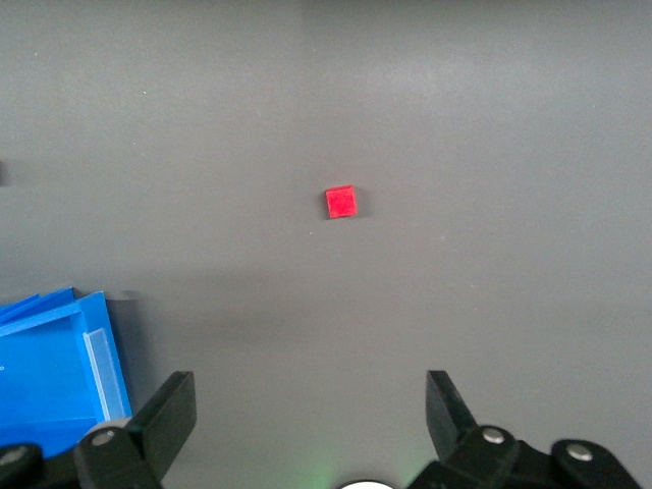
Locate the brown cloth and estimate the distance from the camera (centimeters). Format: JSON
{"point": null, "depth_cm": null}
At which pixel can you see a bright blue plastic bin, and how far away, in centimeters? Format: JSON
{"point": [57, 357], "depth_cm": 60.5}
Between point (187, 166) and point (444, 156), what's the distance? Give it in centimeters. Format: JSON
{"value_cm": 35.6}
